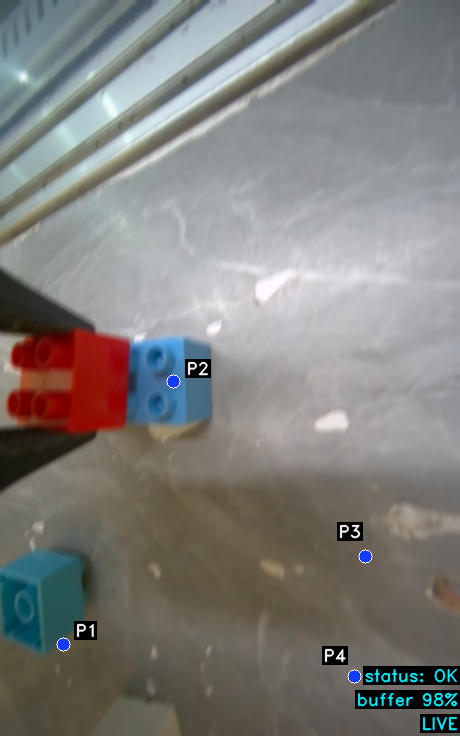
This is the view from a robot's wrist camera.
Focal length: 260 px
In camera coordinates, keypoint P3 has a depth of 8 cm.
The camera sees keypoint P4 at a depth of 8 cm.
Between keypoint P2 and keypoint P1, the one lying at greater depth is keypoint P1.
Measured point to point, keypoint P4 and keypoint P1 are 14 cm apart.
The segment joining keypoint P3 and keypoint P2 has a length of 8 cm.
